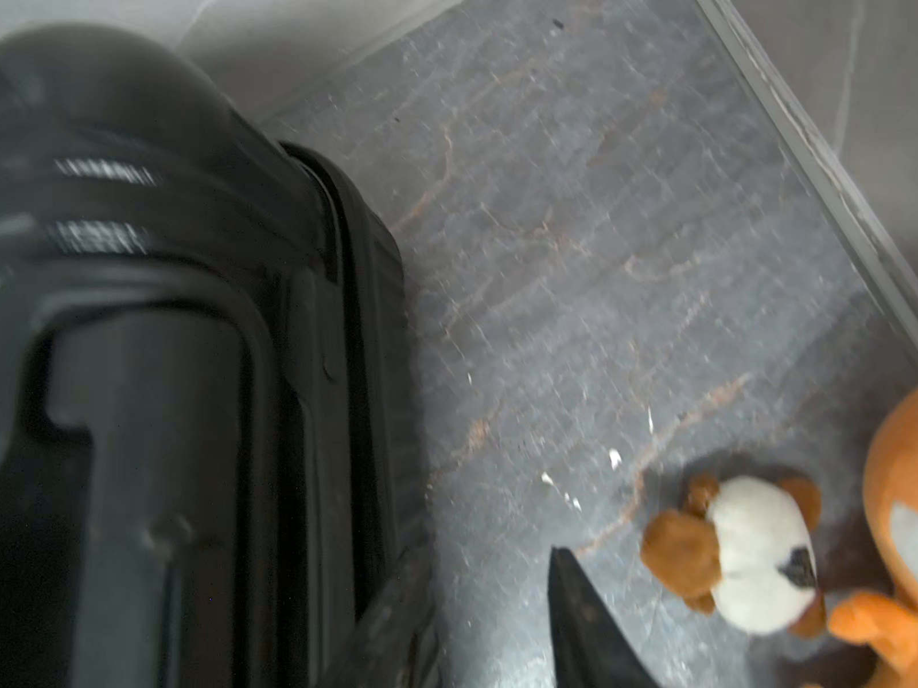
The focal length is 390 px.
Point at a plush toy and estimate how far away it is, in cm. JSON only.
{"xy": [727, 552], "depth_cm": 21.0}
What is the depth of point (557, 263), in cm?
28.9
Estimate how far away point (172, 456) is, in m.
0.109
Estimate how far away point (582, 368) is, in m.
0.274
